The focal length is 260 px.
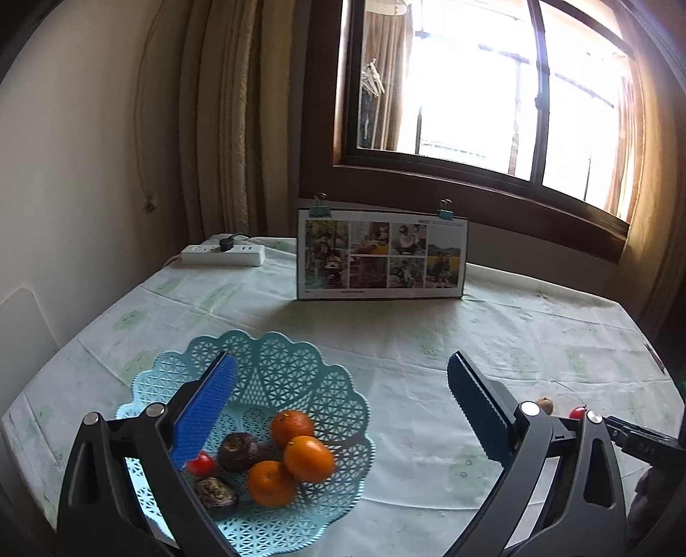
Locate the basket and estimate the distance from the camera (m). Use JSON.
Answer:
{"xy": [275, 359], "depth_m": 0.257}

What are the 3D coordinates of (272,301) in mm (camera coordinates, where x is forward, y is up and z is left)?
(409, -32, 107)

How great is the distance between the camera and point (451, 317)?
394 millimetres

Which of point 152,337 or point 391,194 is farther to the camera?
point 391,194

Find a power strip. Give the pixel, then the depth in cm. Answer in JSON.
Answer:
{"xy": [222, 254], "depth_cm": 49.9}

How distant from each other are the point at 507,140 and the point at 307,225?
34.27 inches

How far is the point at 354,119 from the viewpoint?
800mm

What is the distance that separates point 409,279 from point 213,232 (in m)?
0.681

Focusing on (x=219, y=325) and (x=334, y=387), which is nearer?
(x=334, y=387)

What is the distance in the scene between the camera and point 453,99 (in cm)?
74.3

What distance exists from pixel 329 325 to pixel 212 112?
2.403ft

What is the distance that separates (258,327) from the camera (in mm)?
350

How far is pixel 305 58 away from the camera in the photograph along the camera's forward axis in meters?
0.625

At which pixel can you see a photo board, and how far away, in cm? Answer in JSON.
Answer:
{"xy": [381, 253], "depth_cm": 41.6}

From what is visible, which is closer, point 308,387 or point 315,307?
point 308,387

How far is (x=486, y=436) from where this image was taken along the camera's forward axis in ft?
0.217

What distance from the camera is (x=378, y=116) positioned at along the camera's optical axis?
2.829 feet

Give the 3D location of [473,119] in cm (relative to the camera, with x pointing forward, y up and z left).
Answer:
(75.2, 60.0, -49.4)

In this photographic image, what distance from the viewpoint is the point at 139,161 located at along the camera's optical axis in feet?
1.832

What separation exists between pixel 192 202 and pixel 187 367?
2.329 ft
